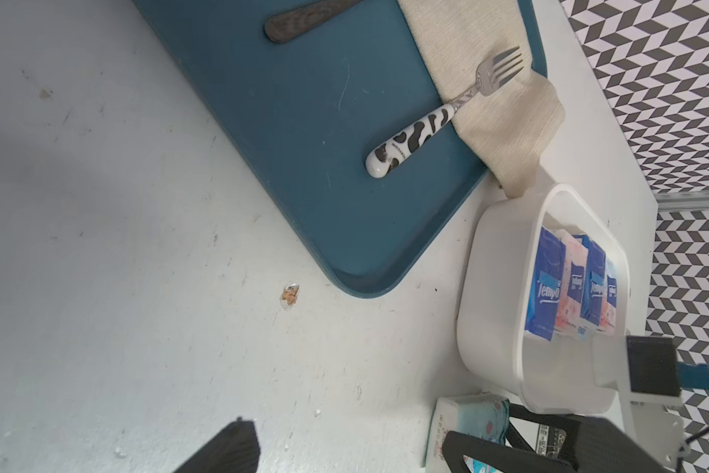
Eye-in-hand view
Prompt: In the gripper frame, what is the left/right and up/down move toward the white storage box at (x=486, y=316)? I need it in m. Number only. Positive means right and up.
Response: 0.068, -0.084

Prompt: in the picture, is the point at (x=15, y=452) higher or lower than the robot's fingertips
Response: lower

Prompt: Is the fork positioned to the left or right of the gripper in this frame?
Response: right

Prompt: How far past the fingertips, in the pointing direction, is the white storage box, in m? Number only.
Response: 0.140

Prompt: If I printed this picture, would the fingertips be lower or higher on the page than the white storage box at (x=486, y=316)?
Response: lower

